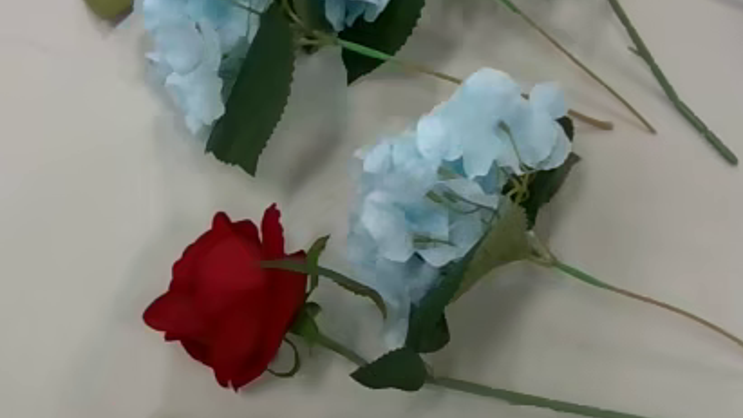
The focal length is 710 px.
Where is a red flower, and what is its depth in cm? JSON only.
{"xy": [221, 299], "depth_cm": 33.5}
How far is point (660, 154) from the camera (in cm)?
50.2
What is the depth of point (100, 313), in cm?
38.0
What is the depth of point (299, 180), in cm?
43.7
